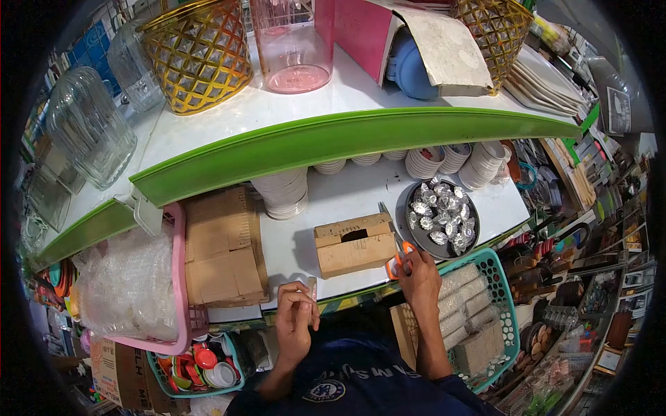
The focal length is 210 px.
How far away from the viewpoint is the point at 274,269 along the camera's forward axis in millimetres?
437

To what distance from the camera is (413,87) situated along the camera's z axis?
5.57 inches

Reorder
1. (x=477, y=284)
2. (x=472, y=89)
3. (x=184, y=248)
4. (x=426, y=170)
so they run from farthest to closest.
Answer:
1. (x=477, y=284)
2. (x=426, y=170)
3. (x=184, y=248)
4. (x=472, y=89)

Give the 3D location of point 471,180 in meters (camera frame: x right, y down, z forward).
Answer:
(0.375, -0.073, 0.511)

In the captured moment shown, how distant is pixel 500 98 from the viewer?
196 millimetres

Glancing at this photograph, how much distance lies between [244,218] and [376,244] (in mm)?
235

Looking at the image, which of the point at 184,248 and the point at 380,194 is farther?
the point at 380,194

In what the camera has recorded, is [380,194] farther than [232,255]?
Yes

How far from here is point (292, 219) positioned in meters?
0.494

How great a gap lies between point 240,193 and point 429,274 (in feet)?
1.288

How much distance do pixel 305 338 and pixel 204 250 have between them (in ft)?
0.752

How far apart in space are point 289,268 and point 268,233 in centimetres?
10.0

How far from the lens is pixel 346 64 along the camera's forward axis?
0.620 feet

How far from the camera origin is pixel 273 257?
1.479 feet

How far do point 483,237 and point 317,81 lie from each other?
1.915ft

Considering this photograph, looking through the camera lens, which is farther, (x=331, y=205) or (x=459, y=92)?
(x=331, y=205)

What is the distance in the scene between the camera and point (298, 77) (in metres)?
0.172

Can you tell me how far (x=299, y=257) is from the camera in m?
0.453

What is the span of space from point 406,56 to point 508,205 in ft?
2.128

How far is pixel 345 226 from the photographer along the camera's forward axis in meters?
0.343

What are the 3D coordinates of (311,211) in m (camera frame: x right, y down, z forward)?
(-0.064, 0.013, 0.509)

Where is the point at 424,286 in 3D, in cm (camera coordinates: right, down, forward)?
(16.2, 15.0, 35.4)

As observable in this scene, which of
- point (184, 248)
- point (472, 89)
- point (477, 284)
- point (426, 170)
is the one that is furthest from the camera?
point (477, 284)
